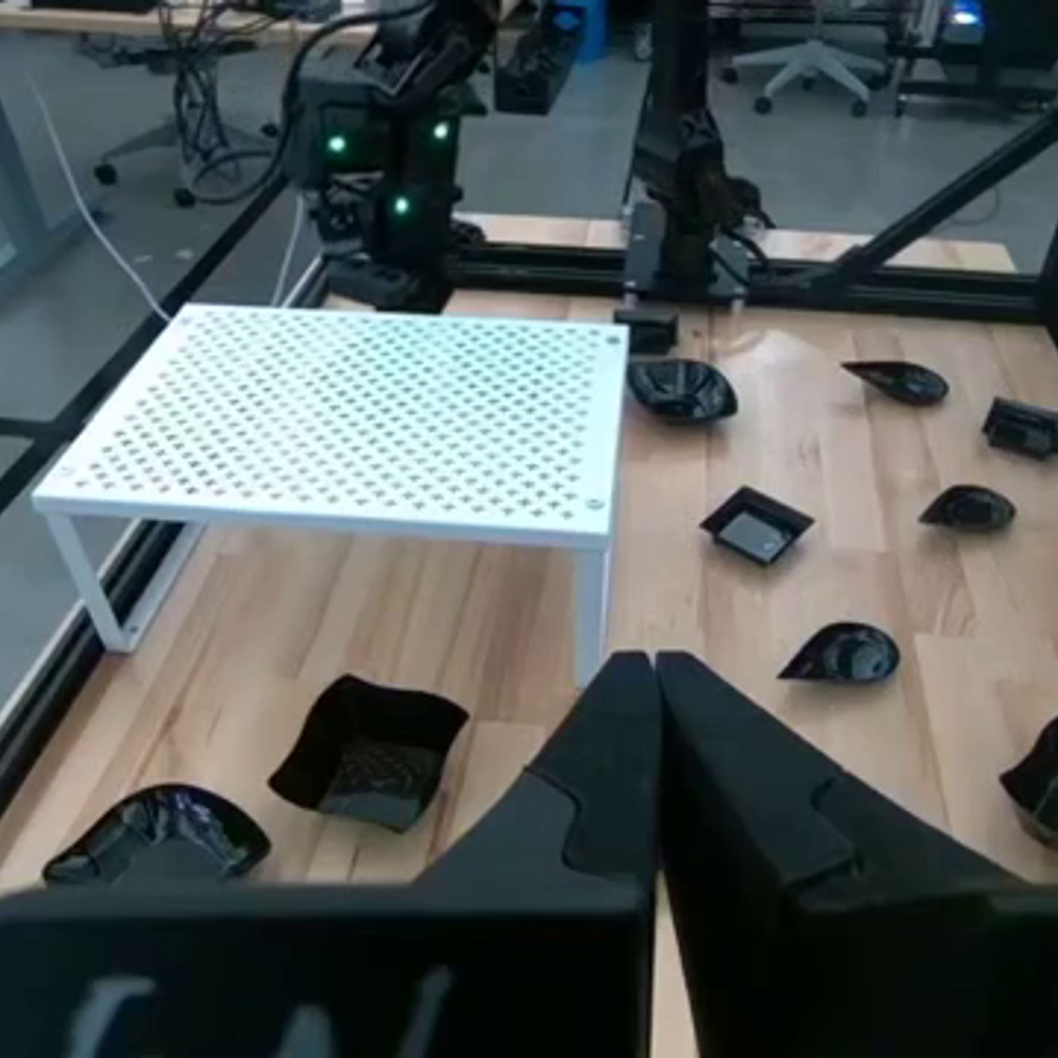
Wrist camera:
Q1. Tapping the glossy black polygonal mini plate @ (x=365, y=765) on its right edge sends it which way, toward the centre or away from the centre of the image?
A. away from the centre B. toward the centre
A1. A. away from the centre

Q2. If an object sitting exactly at the photo's centre swapped places with the glossy black polygonal mini plate @ (x=365, y=765), which way would that object move, left or right?
A. left B. right
A2. A. left

